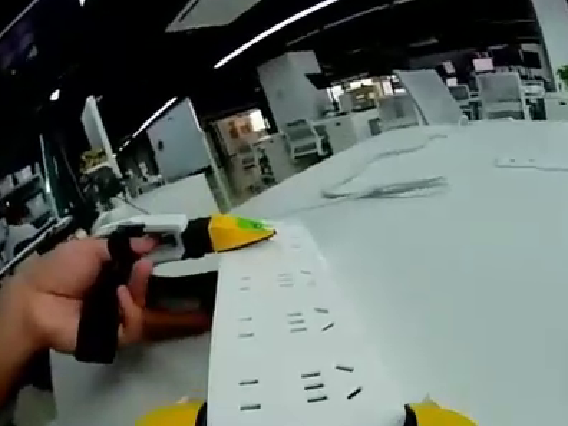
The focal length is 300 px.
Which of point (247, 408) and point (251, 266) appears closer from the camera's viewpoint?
point (247, 408)

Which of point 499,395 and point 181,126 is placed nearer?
point 499,395

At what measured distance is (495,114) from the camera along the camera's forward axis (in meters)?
2.218

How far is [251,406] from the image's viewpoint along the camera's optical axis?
0.277 feet

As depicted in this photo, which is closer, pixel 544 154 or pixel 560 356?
pixel 560 356

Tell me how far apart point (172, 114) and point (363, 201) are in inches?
92.29

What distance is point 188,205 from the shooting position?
1913 mm

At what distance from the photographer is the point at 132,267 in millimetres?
213

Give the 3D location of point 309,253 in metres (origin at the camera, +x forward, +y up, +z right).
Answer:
(0.207, -0.028, 0.017)

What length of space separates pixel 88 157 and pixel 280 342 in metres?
3.455

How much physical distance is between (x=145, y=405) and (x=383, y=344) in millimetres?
156

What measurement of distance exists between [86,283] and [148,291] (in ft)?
0.167

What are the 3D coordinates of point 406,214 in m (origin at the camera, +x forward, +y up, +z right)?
(0.306, 0.002, 0.130)

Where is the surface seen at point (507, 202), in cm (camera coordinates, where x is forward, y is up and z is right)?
(25.8, 2.2, 23.3)

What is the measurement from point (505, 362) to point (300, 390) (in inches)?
3.98

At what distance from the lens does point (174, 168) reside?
2670 mm

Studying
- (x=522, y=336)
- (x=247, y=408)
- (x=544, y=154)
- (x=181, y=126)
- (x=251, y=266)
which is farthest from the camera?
(x=181, y=126)

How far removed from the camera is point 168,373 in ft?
0.585

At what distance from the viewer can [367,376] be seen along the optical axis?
0.307 feet

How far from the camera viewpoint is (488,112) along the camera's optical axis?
7.469ft

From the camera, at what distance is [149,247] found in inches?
9.04

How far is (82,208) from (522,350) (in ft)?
3.350

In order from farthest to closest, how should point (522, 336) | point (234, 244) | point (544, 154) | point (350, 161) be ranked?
point (350, 161)
point (544, 154)
point (234, 244)
point (522, 336)
